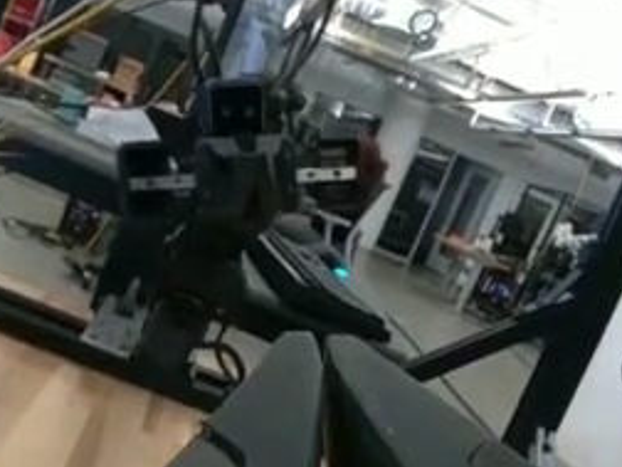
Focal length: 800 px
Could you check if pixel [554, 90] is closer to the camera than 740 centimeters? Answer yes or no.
Yes.

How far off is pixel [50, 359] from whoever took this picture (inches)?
About 25.9 inches.

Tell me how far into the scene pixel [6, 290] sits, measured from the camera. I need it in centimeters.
About 72.7 centimeters.

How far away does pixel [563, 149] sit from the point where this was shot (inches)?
About 177.3 inches.

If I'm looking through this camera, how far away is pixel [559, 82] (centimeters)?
About 447.0 centimeters.

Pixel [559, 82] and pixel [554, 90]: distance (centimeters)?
About 4.6 centimeters.

